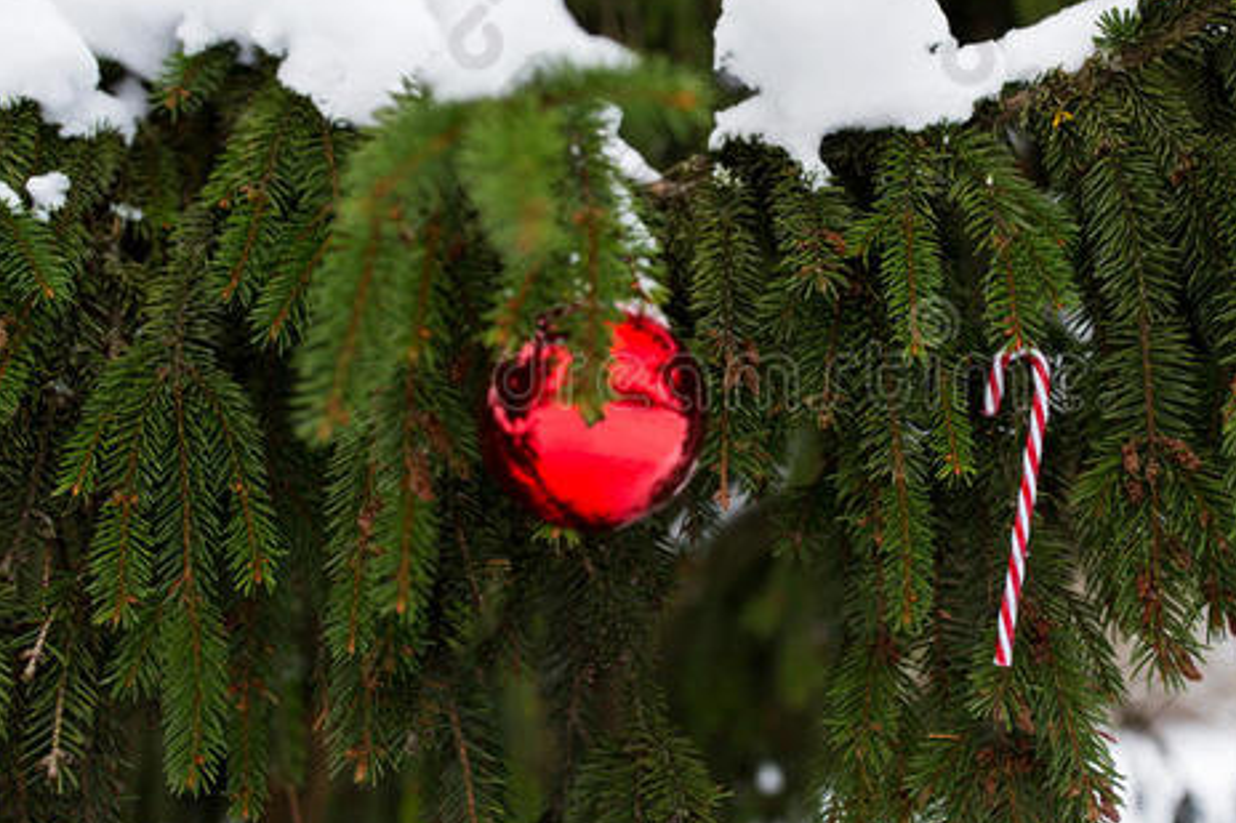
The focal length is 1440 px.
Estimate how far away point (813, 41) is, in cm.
59.7
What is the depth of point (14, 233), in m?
0.560
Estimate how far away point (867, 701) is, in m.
0.582
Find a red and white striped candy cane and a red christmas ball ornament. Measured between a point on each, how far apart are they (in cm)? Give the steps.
Red and white striped candy cane: pixel (1021, 486), depth ≈ 56.5 cm
Red christmas ball ornament: pixel (606, 446), depth ≈ 52.9 cm
Difference across the image ≈ 15.9 cm
Depth difference = 56.5 - 52.9 = 3.6 cm
Straight-line distance = sqrt(difference across the image^2 + depth difference^2) = sqrt(15.9^2 + 3.6^2) = 16.3 cm
